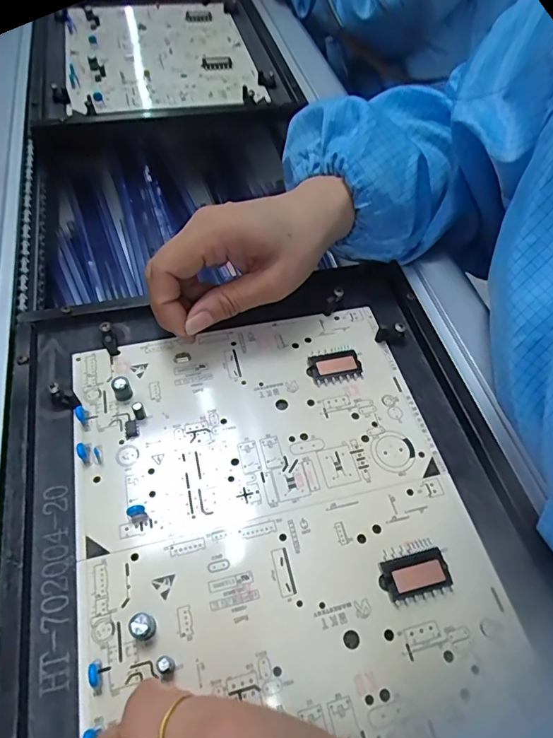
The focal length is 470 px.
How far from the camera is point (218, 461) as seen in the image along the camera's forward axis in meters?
0.274

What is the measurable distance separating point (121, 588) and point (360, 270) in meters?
0.258

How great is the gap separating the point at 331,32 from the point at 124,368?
586 millimetres

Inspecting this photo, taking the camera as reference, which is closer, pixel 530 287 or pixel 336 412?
pixel 530 287

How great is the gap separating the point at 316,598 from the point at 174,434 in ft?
0.390

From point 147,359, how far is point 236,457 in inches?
3.65

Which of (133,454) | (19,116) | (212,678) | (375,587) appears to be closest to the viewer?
(212,678)

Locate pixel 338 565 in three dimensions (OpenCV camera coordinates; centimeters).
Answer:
(3.2, 10.2, 24.5)

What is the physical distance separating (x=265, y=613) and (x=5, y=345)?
23.0 cm

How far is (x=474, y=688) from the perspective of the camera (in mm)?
217

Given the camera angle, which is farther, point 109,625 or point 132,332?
point 132,332

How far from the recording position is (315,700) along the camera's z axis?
21.3cm

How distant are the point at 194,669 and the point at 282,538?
71 millimetres

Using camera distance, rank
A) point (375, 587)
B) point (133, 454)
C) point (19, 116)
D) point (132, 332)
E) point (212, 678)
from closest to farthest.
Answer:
point (212, 678)
point (375, 587)
point (133, 454)
point (132, 332)
point (19, 116)

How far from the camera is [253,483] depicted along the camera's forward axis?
267 millimetres

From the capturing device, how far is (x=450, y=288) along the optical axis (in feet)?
1.158

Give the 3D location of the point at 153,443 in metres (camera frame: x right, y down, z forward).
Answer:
(-0.072, 0.044, 0.278)

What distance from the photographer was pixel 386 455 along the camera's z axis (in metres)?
0.282

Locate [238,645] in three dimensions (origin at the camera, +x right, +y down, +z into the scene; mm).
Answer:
(-18, 129, 223)

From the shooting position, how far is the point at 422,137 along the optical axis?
1.156 feet

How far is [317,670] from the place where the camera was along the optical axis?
0.219 meters

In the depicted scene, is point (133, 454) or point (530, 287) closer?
point (530, 287)

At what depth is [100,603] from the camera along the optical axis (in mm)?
230
